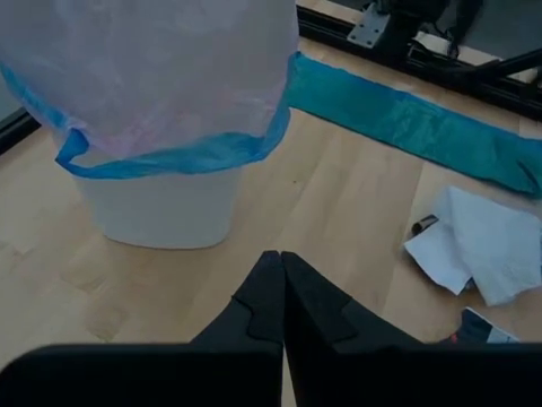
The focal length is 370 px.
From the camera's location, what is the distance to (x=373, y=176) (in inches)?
19.21

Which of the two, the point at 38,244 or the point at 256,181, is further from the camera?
the point at 256,181

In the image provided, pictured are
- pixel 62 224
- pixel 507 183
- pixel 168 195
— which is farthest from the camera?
pixel 507 183

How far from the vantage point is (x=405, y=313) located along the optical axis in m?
0.371

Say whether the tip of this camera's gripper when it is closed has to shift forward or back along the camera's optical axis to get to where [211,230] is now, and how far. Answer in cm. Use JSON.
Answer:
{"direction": "forward", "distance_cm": 25.0}

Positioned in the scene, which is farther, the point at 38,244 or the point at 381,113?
the point at 381,113

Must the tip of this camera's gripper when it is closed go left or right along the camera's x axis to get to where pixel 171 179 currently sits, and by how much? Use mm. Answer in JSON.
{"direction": "left", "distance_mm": 81}

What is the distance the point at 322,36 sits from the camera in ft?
2.250

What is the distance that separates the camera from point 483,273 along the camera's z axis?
1.299 ft

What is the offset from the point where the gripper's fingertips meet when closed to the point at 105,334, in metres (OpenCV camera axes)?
(-0.152, 0.096, 0.206)

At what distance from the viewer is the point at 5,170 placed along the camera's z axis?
0.408 metres

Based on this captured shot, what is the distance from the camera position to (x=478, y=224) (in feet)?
1.416

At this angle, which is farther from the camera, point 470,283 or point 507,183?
point 507,183

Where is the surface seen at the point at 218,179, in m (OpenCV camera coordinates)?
(-0.043, -0.019, 0.293)

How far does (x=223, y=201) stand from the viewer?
32.9 cm

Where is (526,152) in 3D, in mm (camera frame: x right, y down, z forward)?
(377, -76, 559)

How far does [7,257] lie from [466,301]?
470 mm

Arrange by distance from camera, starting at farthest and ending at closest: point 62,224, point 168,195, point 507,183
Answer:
1. point 507,183
2. point 62,224
3. point 168,195

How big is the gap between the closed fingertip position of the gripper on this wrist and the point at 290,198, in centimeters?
33.7

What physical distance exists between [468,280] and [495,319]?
45 millimetres

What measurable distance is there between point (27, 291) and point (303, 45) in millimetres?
585

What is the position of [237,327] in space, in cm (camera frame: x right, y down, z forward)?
(-0.6, 2.1, 6.3)

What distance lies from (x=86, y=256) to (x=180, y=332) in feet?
0.416

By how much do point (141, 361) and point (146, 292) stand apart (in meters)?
0.338

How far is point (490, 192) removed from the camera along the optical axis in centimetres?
50.0

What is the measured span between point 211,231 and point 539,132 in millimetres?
570

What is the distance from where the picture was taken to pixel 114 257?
36.3cm
